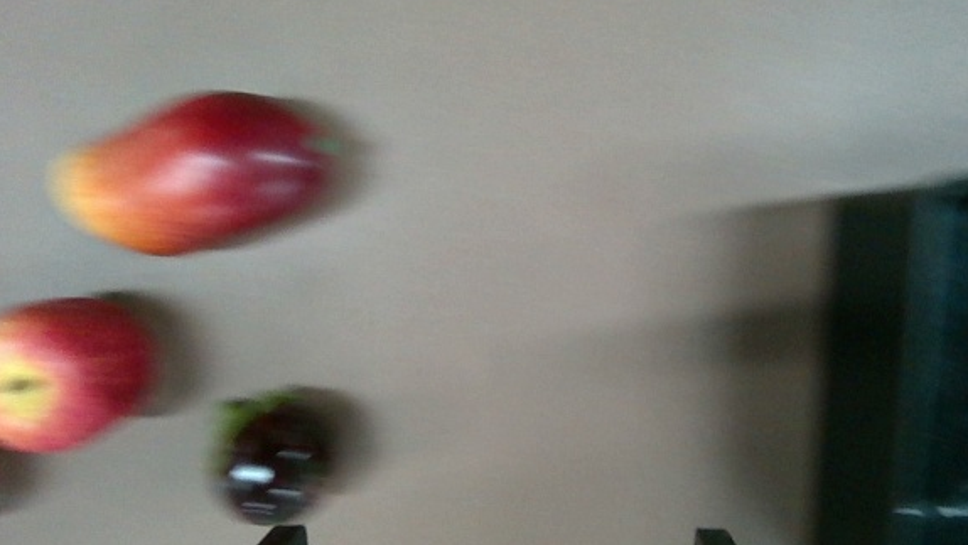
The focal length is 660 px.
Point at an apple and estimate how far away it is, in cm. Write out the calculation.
Location: (66, 378)
Edges: (75, 299), (75, 446)
Apparent span = 446 - 299 = 147 px
Physical span ≈ 6.9 cm
Distance from the camera = focal length · physical span / apparent span = 660 · 6.9 / 147 = 31.0 cm
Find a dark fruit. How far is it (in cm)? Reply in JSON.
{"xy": [275, 459], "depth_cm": 30.8}
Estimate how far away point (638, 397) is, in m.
0.353
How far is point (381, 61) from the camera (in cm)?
31.6
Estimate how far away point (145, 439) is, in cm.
35.7
